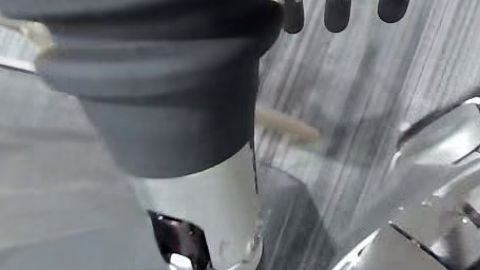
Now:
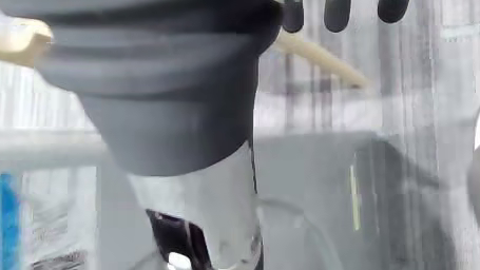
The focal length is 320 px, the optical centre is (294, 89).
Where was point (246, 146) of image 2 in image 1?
on the gripper
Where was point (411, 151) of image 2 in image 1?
[328, 218]
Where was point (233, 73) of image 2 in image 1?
on the gripper
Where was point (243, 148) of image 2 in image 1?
on the gripper
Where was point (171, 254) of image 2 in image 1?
on the gripper
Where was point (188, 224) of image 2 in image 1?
on the gripper
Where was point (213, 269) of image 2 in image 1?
on the gripper
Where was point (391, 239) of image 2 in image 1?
out of view
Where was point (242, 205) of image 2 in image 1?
on the gripper
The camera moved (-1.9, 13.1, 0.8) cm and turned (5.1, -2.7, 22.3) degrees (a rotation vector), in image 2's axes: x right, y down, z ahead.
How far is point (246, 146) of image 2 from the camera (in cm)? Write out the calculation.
Same point in image 1: it moves with the camera, so can't triangulate
Estimated depth ≈ 6.2 cm
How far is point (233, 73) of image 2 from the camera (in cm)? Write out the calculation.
Same point in image 1: it moves with the camera, so can't triangulate
Estimated depth ≈ 5.2 cm
